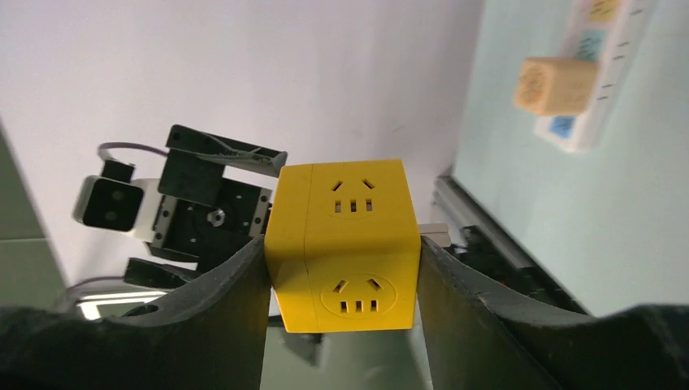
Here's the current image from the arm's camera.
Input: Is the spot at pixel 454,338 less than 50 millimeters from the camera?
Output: no
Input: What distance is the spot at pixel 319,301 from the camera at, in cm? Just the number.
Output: 14.0
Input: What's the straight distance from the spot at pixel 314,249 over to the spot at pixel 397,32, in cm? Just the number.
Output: 70.1
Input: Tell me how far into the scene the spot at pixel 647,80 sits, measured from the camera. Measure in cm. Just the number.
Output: 34.8
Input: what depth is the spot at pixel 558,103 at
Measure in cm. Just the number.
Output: 37.8
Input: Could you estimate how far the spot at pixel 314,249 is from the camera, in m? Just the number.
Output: 0.125
